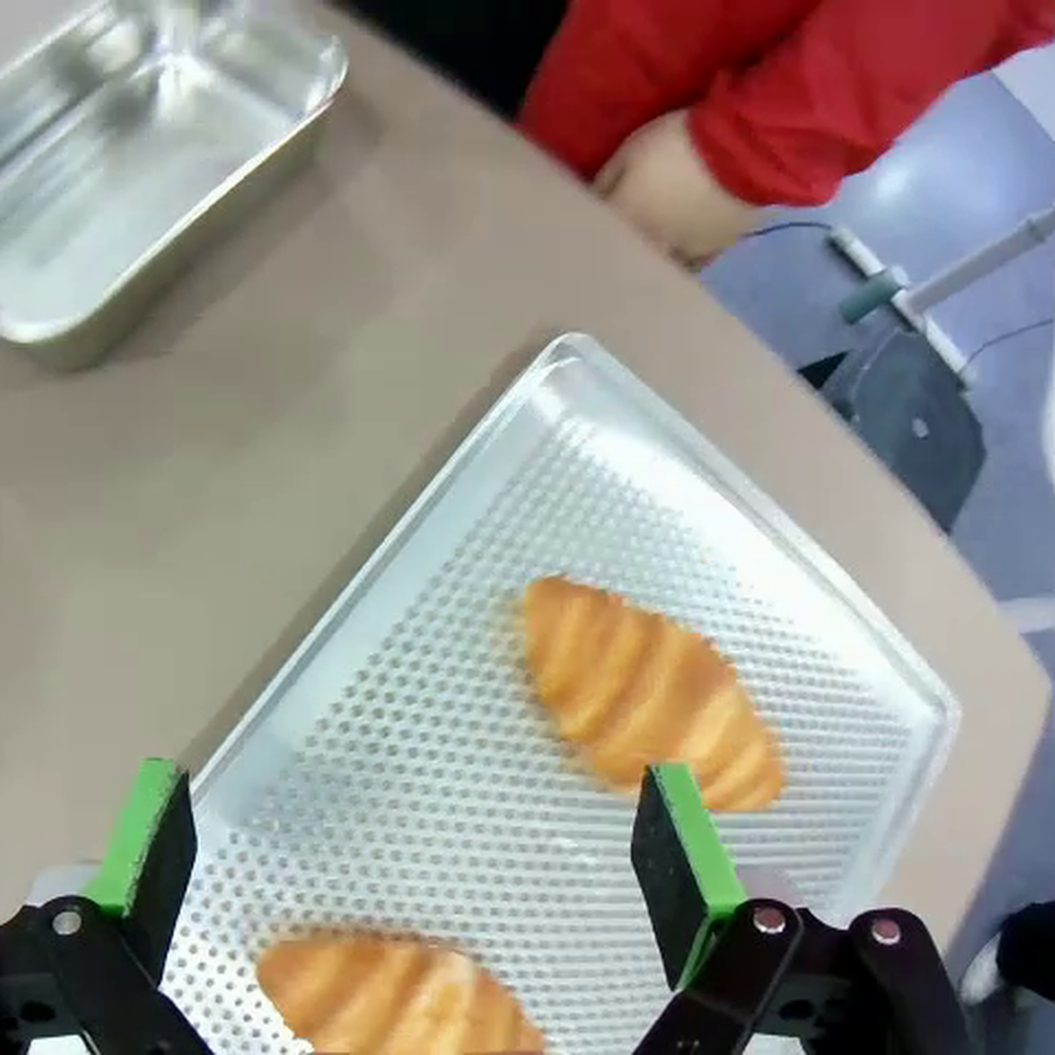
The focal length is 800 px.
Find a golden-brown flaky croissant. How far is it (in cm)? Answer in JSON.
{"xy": [651, 693], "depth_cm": 29.0}
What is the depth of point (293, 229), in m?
0.34
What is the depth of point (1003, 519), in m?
1.55
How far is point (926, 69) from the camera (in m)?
0.28
